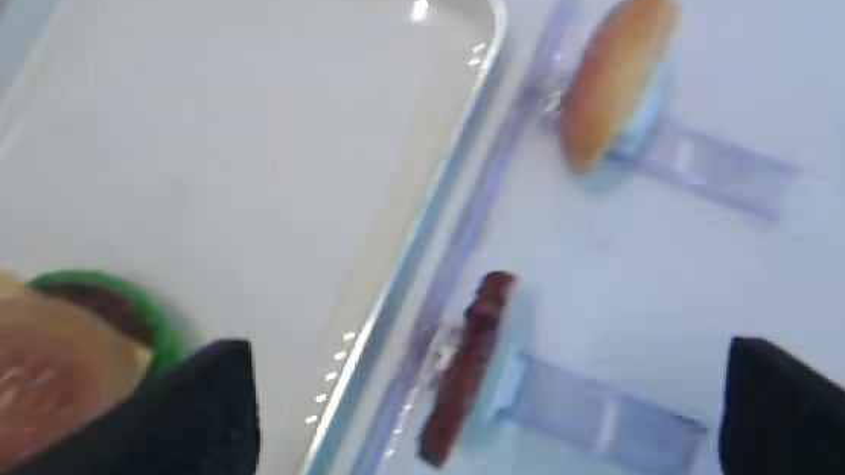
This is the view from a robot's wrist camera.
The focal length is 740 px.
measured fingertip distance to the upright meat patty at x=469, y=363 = 7.1 in
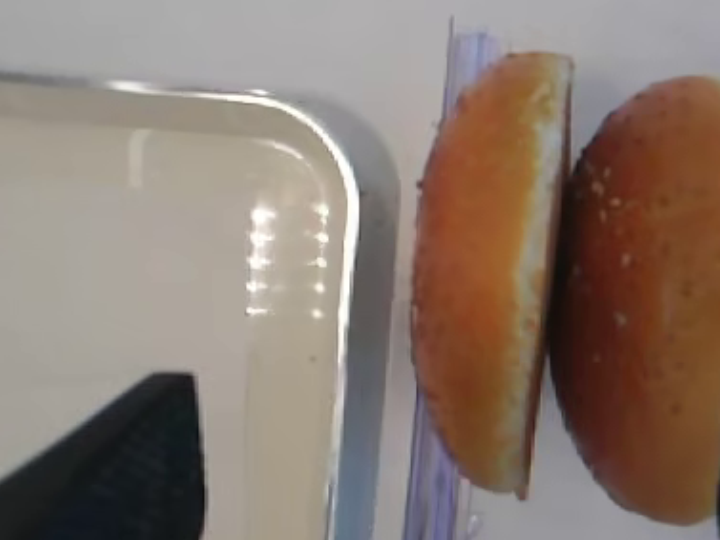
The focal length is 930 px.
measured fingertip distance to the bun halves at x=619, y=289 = 2.4 in
